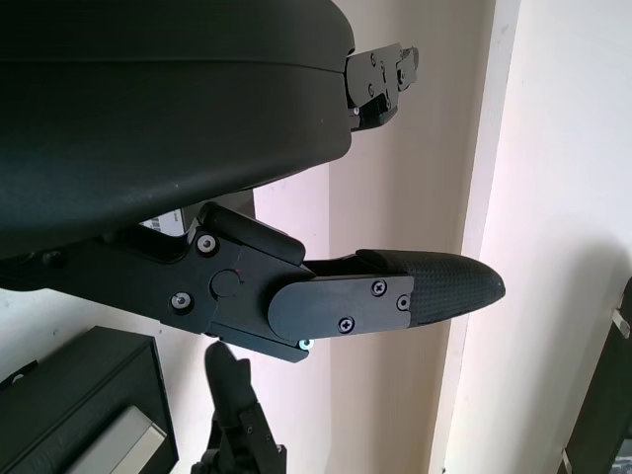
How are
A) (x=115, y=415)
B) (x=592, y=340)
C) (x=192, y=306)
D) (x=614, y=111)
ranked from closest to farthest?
1. (x=192, y=306)
2. (x=115, y=415)
3. (x=614, y=111)
4. (x=592, y=340)

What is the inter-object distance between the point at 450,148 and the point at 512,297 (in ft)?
0.620

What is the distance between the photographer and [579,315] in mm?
431

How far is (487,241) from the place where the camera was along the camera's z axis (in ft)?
1.364

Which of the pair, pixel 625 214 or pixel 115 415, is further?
pixel 625 214

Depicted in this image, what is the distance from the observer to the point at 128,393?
0.471ft

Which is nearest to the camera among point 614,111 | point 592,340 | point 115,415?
point 115,415

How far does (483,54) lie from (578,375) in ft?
1.301

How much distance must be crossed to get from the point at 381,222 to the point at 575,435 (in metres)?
0.378

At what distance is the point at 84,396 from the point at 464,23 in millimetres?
374

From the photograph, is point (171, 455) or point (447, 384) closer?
point (171, 455)

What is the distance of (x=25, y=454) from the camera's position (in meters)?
0.107

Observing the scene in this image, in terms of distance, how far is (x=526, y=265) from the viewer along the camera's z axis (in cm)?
41.9

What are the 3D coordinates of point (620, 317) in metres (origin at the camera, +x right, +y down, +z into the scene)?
(0.322, 0.089, 0.405)

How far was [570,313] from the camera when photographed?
433mm

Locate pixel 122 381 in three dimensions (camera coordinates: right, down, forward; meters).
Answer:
(-0.071, 0.054, 0.141)

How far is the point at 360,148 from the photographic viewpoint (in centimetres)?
41.7

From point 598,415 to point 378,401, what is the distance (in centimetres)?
26.5

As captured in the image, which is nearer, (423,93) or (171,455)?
(171,455)

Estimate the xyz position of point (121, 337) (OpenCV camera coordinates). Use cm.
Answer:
(-7.9, 4.2, 15.7)

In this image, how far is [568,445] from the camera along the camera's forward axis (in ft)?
1.668

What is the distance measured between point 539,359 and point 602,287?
116 millimetres

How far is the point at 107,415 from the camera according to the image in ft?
0.441
